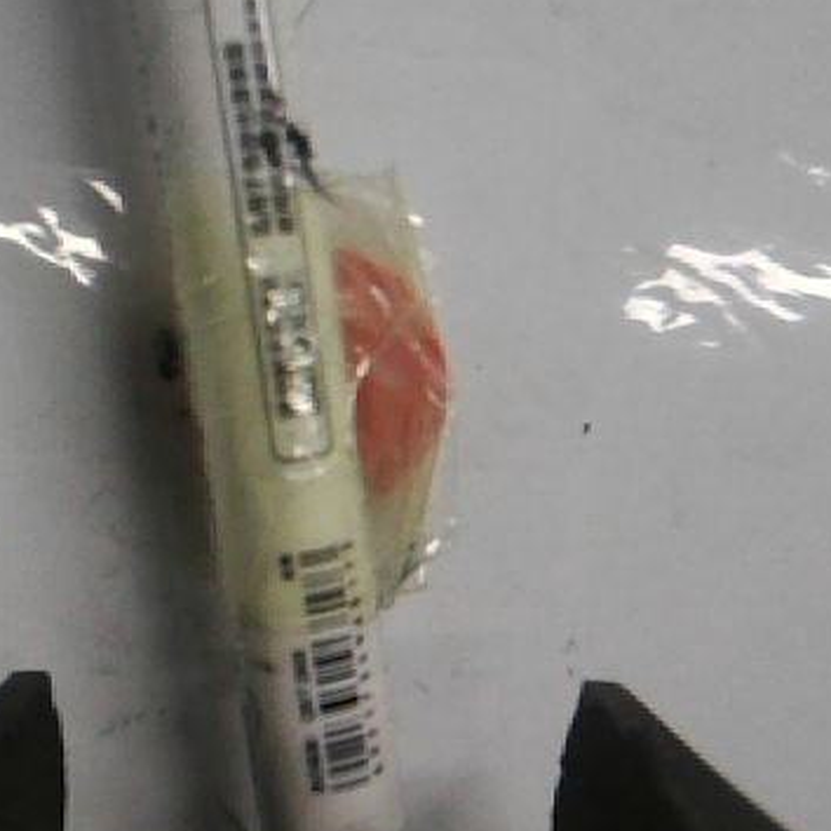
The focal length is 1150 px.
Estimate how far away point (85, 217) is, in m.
0.126
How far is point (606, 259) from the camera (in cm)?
14.3
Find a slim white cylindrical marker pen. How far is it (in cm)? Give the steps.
Pixel: (250, 247)
Endpoints: (209, 481), (355, 457)
Span in the image = √((355 - 209)² + (481 - 457)²) = 148 px
Real span ≈ 1.5 cm
Distance = focal length · real span / span in the image = 1150 · 1.5 / 148 = 11.7 cm
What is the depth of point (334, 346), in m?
0.114
